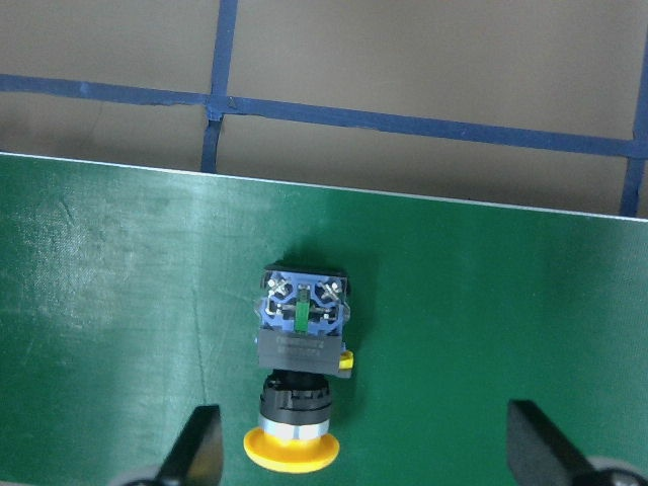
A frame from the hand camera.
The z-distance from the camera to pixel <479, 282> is 20.7 centimeters.
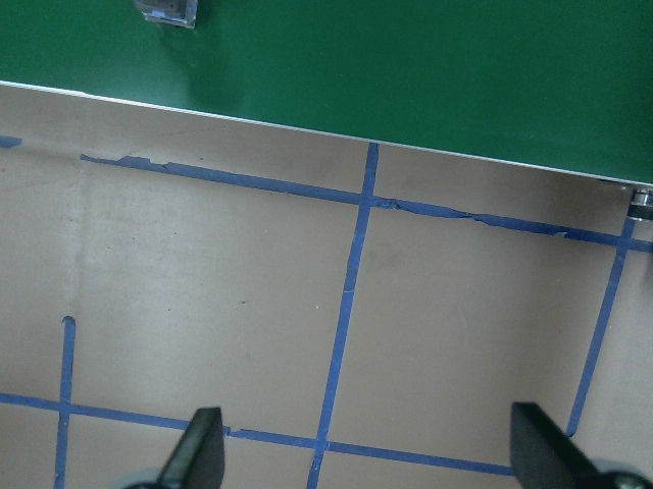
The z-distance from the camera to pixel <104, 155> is 41.0 centimeters.
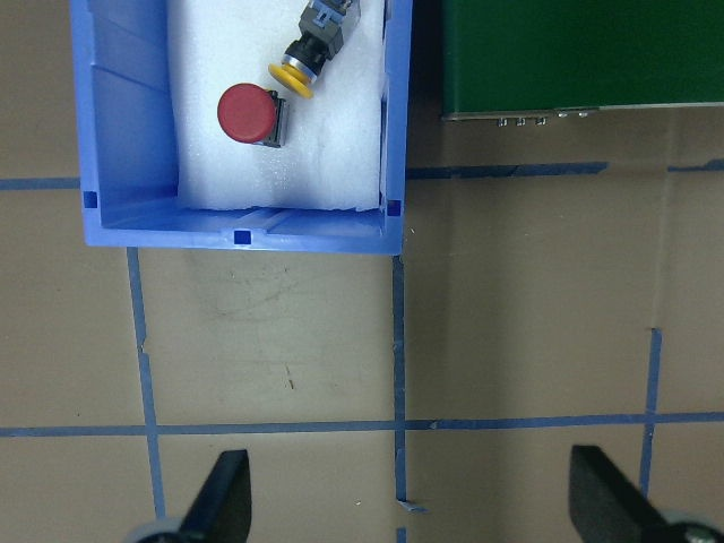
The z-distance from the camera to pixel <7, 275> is 47.7 centimeters.
